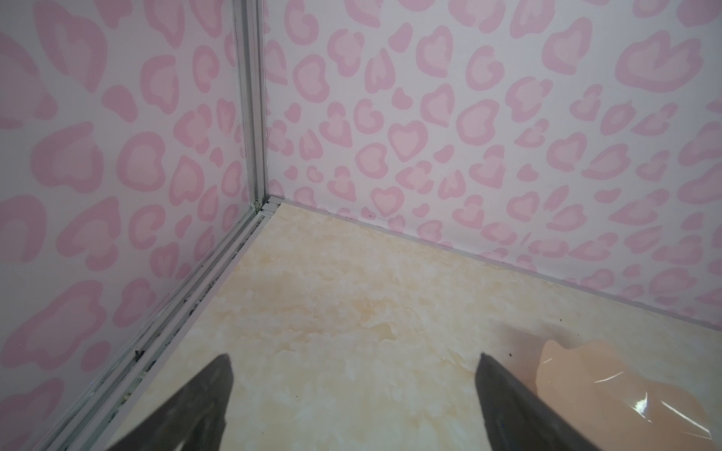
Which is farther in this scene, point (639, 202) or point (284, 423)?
point (639, 202)

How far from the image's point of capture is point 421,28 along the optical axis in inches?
15.14

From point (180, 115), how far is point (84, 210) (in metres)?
0.16

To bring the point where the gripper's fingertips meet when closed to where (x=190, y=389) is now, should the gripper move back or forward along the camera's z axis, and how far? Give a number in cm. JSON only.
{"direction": "back", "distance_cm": 1.9}

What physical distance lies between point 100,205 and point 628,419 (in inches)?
27.78

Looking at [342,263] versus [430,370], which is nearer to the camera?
[430,370]

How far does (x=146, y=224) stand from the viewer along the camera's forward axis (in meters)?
0.34

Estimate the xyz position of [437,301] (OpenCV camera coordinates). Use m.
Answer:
(0.152, 0.129, 0.451)

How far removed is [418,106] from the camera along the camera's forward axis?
0.44 m

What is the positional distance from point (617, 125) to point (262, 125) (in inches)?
24.15

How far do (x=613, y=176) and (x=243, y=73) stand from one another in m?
0.67

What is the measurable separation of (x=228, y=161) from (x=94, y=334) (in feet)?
1.00

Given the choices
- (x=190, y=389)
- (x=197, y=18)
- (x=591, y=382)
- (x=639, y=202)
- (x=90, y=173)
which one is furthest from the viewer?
(x=639, y=202)

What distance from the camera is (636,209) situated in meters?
0.46

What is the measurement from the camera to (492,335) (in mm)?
421

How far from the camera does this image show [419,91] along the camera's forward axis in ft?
1.41

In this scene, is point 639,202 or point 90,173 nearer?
point 90,173

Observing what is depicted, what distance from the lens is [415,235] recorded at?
593 mm

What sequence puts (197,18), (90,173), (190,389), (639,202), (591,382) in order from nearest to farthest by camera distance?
(190,389)
(90,173)
(197,18)
(591,382)
(639,202)

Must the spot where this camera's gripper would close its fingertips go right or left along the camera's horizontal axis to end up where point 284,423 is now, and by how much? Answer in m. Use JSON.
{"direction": "left", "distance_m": 0.077}

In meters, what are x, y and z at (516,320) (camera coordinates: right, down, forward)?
(0.292, 0.159, 0.450)

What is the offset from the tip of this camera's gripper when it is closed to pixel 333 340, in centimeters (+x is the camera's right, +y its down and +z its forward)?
(-2.7, 10.6, 27.3)

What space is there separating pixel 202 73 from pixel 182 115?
0.07 metres

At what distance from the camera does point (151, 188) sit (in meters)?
0.34

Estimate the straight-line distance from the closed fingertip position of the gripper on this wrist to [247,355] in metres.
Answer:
0.29

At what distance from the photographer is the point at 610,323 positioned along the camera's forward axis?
0.48 metres

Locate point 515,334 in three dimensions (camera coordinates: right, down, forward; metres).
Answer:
(0.277, 0.174, 0.429)
